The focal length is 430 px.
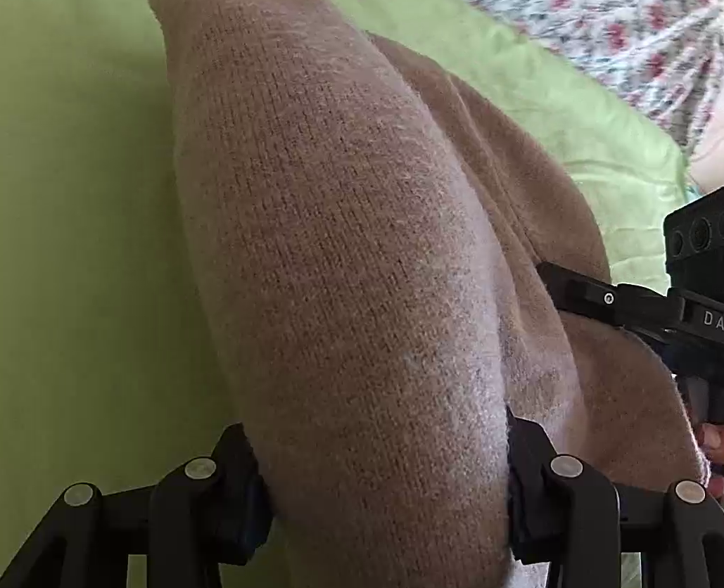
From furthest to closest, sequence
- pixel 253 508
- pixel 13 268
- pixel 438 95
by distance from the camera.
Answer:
1. pixel 438 95
2. pixel 13 268
3. pixel 253 508

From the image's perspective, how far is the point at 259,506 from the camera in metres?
0.078

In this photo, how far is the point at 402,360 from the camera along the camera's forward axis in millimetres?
78

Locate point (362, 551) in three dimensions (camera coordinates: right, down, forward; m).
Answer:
(0.000, 0.049, 0.072)

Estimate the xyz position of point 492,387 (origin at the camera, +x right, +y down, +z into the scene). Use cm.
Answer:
(2.6, 1.9, 8.5)

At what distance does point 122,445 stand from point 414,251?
13.1 cm

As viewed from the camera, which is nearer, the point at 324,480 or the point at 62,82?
the point at 324,480

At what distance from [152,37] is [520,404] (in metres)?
0.277

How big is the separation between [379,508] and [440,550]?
0.047 ft

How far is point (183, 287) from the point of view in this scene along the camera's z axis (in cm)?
17.7

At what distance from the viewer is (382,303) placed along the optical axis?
79mm

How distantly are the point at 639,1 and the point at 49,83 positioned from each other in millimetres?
786

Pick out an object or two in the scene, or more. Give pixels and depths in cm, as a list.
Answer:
- tan knit garment (349, 236): 8.1 cm

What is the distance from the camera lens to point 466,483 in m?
0.075

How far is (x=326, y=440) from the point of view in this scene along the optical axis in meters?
0.076

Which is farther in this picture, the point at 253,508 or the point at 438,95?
the point at 438,95

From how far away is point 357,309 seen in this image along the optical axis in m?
0.079

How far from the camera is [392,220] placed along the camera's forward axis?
83mm
